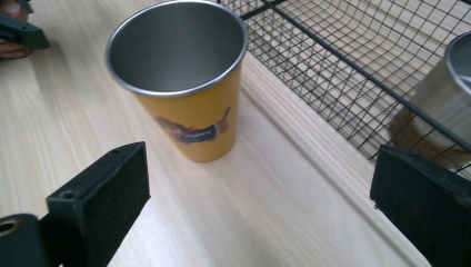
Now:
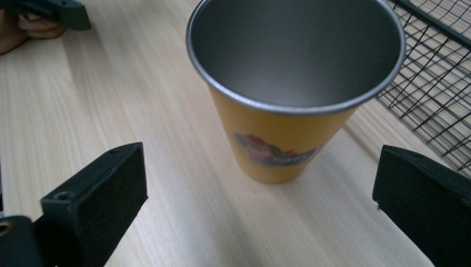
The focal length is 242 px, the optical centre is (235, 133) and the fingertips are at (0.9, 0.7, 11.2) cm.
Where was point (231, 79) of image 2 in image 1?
[151, 81]
